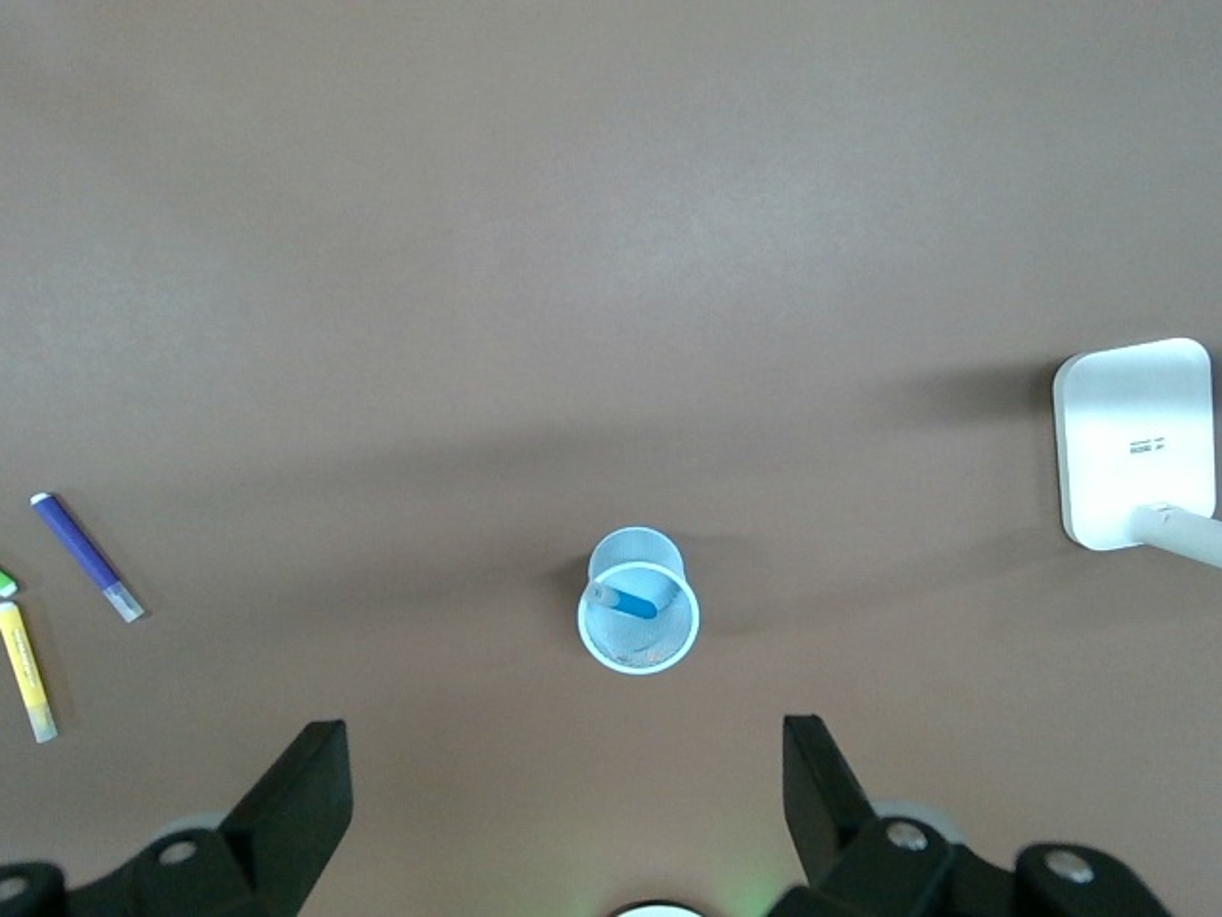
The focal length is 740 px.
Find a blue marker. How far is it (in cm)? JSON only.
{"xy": [44, 505], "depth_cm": 62.5}
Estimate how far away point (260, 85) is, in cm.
57.0
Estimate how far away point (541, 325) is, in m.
0.603
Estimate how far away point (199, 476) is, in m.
0.629
